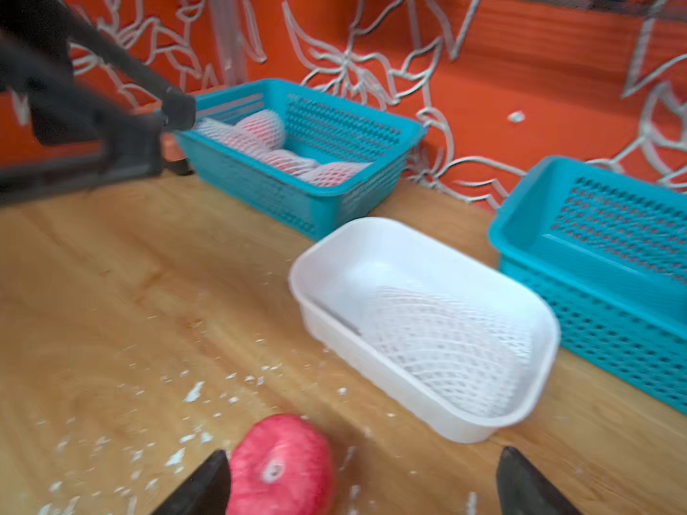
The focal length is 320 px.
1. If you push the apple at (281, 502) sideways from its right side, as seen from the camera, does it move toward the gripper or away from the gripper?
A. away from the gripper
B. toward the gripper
A
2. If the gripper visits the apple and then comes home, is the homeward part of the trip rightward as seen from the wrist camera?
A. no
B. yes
B
